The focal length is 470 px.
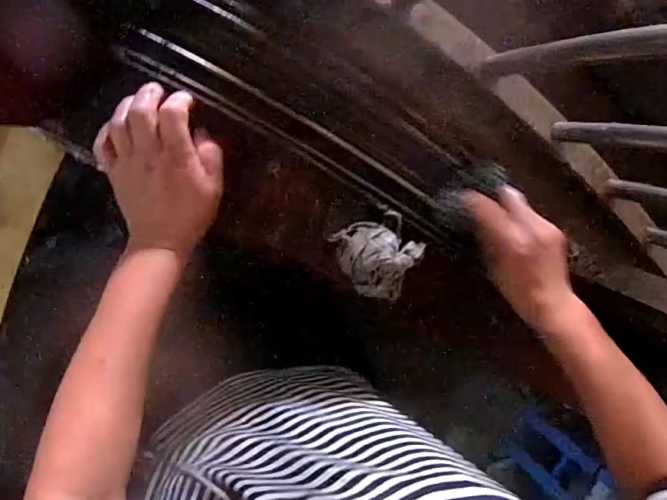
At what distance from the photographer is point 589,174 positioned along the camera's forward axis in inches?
18.79

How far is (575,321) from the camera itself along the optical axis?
369mm

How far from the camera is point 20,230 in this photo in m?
0.619

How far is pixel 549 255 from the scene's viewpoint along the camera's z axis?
38.6 cm

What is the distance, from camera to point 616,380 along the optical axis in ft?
1.094

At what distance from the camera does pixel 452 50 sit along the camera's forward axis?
0.410 meters

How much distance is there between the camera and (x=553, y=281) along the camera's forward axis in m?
0.382

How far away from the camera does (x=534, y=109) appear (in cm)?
44.6
